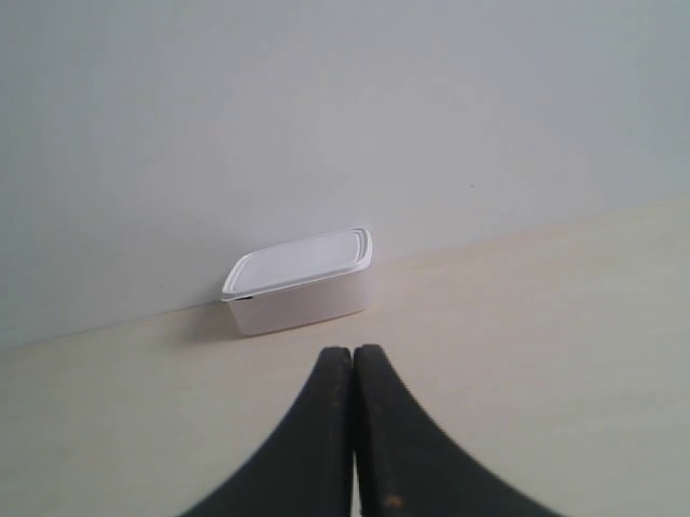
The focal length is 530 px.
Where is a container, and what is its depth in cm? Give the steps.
Pixel: (309, 280)
Endpoints: (222, 299), (370, 267)
Apparent span = sqrt((370 - 222)^2 + (299 - 267)^2) = 151 px
Physical span: about 18.0 cm
Depth = focal length * physical span / apparent span = 530 * 18.0 / 151 = 63.2 cm
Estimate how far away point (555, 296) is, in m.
0.563
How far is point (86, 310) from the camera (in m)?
0.805
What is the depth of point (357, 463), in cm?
10.4
